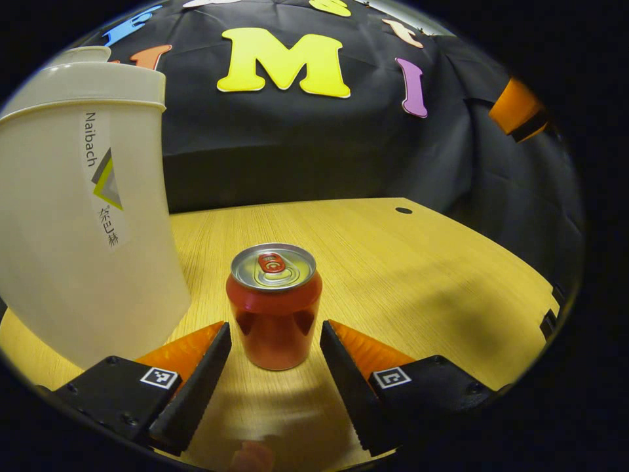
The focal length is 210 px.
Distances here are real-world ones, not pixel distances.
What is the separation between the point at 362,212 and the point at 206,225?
0.368m

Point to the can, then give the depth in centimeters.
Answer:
(274,305), 10.0 centimeters

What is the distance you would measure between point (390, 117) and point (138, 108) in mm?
633

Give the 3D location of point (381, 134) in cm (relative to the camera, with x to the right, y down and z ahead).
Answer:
(20.8, -33.4, 53.2)

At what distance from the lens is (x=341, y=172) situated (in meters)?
0.558

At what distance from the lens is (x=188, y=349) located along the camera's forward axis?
0.276 feet

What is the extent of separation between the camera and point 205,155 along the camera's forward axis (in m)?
0.396

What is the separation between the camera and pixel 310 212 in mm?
501

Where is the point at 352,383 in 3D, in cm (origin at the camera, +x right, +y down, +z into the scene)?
(2.1, 7.7, 7.4)

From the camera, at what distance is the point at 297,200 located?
0.562 metres

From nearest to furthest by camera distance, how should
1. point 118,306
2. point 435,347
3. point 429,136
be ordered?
1. point 118,306
2. point 435,347
3. point 429,136

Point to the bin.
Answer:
(73, 216)

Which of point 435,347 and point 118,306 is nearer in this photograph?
point 118,306

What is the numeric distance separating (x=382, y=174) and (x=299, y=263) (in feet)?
1.903

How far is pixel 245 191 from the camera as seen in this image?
1.606ft

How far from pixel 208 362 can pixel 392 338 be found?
0.161 meters

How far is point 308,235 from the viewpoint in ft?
1.253

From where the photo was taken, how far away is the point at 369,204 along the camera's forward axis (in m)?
0.587

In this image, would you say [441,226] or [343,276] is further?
[441,226]
